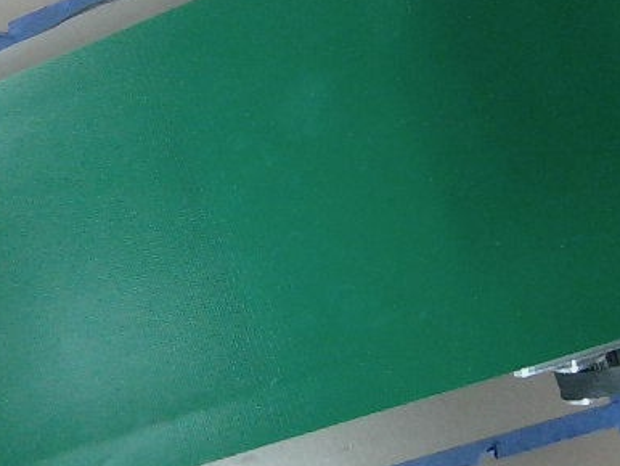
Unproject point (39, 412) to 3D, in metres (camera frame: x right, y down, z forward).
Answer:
(-0.097, 0.064, 0.267)

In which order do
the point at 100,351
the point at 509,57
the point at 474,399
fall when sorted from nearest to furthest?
the point at 509,57, the point at 100,351, the point at 474,399

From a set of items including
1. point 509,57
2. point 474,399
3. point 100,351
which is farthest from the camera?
point 474,399

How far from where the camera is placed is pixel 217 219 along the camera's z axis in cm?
25.1

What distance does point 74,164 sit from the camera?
258 millimetres

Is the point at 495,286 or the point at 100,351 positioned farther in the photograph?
the point at 100,351

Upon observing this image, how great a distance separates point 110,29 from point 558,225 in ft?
0.679

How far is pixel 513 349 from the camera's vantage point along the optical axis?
238mm

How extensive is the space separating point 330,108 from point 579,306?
101 millimetres

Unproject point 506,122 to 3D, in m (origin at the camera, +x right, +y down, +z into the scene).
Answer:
(0.062, -0.035, 0.234)

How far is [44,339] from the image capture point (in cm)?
26.6

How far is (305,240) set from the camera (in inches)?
9.72

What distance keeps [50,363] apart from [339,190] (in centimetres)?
12.1

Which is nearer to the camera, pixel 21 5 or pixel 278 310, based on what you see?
pixel 278 310

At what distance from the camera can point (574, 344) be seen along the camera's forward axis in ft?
0.768

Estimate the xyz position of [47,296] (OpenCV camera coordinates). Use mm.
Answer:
(-93, 22, 264)

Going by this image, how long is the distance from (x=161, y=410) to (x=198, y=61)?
0.120m

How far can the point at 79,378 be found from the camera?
264 millimetres

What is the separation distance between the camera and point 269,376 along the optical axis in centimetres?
25.2

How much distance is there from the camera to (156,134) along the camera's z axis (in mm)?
252

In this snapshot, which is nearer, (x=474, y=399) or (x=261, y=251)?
(x=261, y=251)

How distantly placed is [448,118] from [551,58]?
1.42 inches

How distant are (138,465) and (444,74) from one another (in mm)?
169
